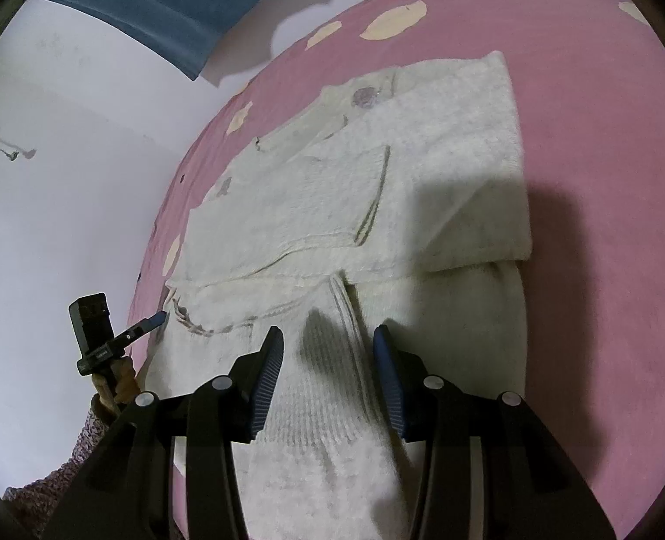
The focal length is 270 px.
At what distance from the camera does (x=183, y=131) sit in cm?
90.0

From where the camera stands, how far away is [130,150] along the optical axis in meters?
0.87

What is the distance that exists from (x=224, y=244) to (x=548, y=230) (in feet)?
0.93

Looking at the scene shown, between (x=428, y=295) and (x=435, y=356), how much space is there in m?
0.03

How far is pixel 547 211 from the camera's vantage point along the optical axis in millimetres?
88

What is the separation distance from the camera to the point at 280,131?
307mm

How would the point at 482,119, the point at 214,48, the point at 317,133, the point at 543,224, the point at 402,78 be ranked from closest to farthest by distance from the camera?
the point at 543,224 → the point at 482,119 → the point at 402,78 → the point at 317,133 → the point at 214,48

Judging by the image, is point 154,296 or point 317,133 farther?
point 154,296

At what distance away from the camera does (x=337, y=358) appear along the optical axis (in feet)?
0.41

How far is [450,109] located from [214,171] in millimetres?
454

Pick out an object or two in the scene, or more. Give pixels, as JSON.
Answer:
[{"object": "white wall", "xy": [67, 180]}]

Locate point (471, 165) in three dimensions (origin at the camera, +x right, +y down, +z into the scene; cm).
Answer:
(6.7, -5.0, 11.0)

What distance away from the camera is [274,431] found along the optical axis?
130 mm

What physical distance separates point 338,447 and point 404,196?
5.13 inches

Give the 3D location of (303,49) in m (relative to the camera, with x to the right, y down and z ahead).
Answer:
(-0.057, -0.450, 0.407)

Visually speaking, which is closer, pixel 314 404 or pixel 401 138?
pixel 314 404

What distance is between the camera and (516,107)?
108 mm

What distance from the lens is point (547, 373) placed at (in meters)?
0.07
